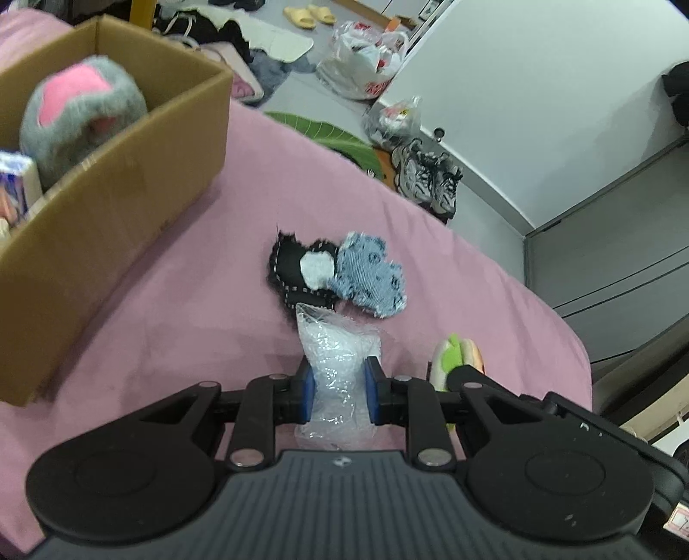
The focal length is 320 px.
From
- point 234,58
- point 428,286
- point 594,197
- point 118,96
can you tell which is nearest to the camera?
point 118,96

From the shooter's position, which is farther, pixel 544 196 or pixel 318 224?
pixel 544 196

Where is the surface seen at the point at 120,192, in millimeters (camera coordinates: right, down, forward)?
(-96, -41, 111)

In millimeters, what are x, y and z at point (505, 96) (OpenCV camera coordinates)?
(587, -682, 878)

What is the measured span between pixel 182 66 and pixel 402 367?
0.815 feet

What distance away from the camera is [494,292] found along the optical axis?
305 mm

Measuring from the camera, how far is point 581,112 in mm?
770

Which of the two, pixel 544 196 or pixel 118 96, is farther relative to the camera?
pixel 544 196

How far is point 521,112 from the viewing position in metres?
0.90

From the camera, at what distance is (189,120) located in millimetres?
126

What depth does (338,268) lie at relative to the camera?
0.22 m

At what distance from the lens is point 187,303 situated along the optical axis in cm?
18.2

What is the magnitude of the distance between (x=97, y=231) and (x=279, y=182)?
0.519 feet

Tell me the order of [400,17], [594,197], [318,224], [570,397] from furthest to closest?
[400,17], [594,197], [570,397], [318,224]

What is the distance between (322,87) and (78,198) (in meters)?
1.22

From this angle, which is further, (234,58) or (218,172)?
(234,58)

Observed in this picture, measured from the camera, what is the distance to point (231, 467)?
0.187 ft

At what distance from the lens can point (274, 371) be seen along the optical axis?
0.19 m

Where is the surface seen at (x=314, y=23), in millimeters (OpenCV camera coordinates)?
(-133, -1327, 1195)

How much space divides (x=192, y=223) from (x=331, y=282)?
105mm

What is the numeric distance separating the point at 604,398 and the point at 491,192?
1.02 metres

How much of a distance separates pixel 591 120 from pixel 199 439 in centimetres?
134.6

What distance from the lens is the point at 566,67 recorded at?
0.67 meters
